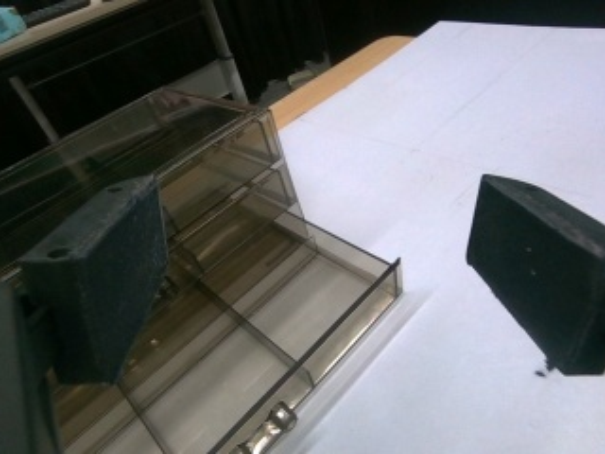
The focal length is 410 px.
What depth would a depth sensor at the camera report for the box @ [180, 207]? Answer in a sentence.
From where the picture was taken, the box @ [180, 207] is about 22.0 cm away.
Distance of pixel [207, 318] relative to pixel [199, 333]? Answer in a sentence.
The estimated distance from pixel [207, 318] to pixel [199, 333] is 1.1 cm.
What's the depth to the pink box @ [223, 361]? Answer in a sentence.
No pink box in view, so I can't say.
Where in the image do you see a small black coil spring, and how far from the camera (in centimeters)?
I don't see any small black coil spring in this image.
